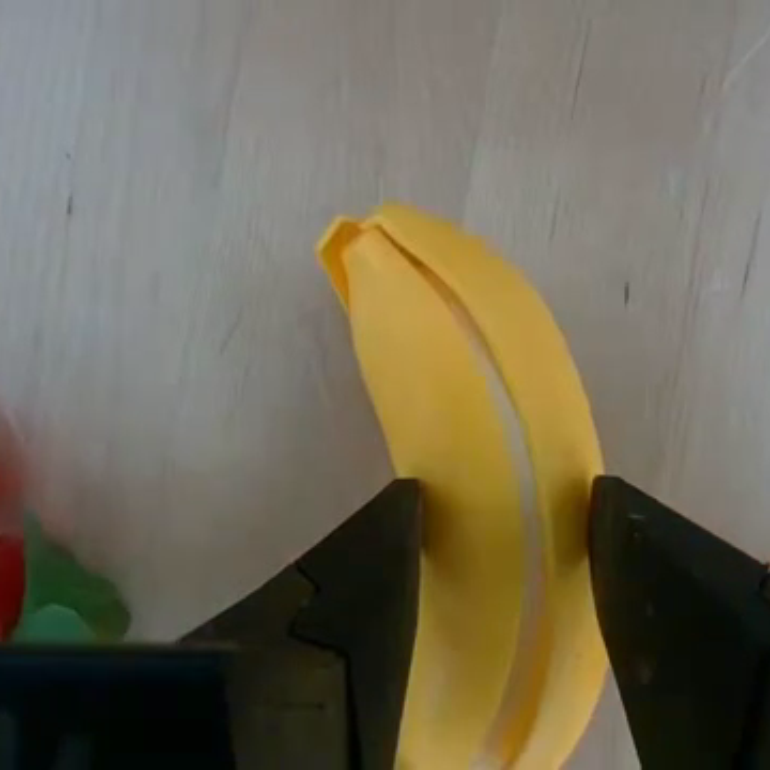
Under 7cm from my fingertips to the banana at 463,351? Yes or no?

Yes.

